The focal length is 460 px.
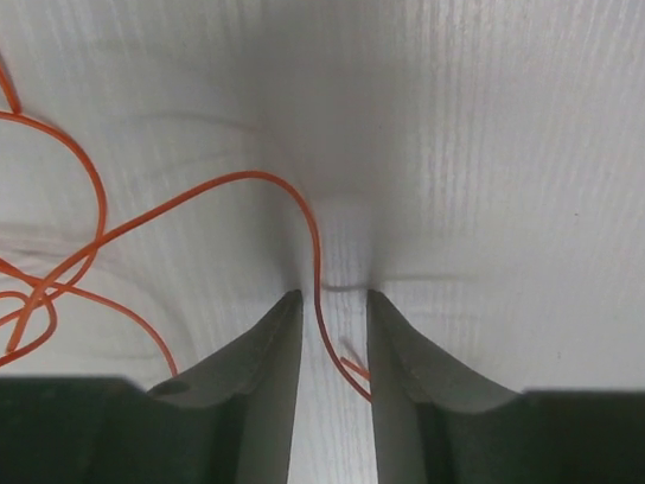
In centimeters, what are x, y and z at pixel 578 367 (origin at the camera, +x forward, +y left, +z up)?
(16.1, -9.2, -4.5)

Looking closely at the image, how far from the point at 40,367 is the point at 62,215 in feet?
0.23

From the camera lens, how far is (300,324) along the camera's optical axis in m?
0.13

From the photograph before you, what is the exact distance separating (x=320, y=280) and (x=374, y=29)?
7.3 cm

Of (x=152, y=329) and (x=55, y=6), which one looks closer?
(x=55, y=6)

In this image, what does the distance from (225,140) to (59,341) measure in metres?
0.10

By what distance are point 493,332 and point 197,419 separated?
5.22 inches

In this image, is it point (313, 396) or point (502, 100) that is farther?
point (313, 396)

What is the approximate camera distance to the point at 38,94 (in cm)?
12.0

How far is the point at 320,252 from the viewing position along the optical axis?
0.14m

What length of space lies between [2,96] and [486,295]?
5.81 inches

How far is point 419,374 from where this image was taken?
81 millimetres

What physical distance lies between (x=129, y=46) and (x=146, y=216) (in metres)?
0.05

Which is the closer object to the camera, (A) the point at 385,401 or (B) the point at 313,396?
(A) the point at 385,401

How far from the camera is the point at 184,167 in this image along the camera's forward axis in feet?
0.42

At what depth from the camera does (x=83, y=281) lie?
150 mm

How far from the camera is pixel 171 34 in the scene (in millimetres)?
112

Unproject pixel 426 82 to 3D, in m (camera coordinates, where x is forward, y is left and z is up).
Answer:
(0.115, -0.026, 0.039)

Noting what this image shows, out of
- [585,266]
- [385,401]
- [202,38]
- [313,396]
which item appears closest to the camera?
[385,401]

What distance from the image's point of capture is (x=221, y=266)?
0.14 meters

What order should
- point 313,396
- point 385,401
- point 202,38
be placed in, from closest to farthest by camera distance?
point 385,401
point 202,38
point 313,396

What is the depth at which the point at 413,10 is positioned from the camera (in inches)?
4.20

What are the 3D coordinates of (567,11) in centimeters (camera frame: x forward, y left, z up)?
(10.5, -5.6, 5.3)
